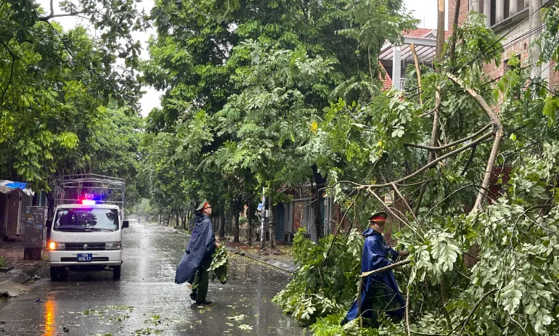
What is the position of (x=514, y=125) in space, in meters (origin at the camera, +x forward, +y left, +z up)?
(10.47, -4.06, 0.74)

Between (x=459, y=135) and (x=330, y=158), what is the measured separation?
2647 mm

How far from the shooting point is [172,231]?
75.4 m

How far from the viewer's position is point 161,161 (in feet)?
75.9

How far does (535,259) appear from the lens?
17.2 feet

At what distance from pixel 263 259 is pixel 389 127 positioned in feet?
58.0

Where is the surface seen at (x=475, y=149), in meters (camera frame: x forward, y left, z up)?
(9.66, -3.13, 0.29)

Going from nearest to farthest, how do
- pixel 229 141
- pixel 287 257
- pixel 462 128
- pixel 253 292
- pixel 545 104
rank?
pixel 545 104
pixel 462 128
pixel 253 292
pixel 229 141
pixel 287 257

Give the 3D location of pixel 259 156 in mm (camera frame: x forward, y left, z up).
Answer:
(16314, 538, 313)

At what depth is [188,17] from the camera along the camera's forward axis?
999cm

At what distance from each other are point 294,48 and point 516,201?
15.0m

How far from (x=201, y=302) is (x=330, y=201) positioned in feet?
54.7

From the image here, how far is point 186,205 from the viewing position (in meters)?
67.7

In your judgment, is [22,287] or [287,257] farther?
[287,257]

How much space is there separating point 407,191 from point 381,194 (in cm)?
46

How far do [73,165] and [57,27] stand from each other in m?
8.97

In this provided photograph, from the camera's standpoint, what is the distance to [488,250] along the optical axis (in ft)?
18.5

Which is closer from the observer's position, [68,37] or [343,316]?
[343,316]

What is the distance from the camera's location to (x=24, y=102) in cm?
1235

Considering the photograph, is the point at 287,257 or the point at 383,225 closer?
the point at 383,225

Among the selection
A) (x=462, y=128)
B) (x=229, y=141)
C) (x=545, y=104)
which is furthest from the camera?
(x=229, y=141)

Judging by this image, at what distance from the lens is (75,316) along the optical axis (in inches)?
408

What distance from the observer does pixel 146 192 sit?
75.5m
